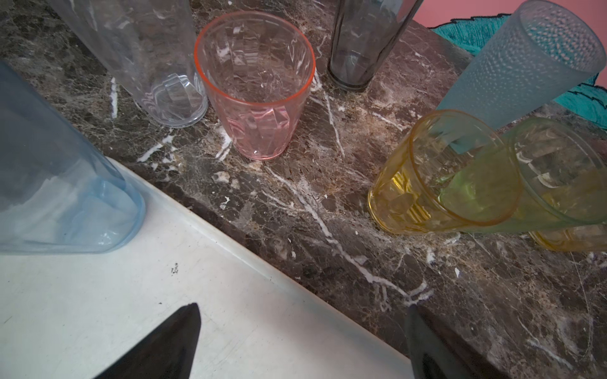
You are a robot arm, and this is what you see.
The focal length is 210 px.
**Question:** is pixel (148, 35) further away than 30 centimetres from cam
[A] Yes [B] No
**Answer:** B

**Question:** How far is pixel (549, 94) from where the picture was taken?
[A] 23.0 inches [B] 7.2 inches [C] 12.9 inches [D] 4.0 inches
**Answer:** B

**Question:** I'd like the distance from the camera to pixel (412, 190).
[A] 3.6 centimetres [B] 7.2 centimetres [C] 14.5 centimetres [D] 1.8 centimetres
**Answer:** C

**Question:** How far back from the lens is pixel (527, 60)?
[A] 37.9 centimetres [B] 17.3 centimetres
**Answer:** B

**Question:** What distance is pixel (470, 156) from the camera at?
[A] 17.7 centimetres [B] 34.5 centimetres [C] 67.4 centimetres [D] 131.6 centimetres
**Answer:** A

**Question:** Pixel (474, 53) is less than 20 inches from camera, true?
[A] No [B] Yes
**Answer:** B

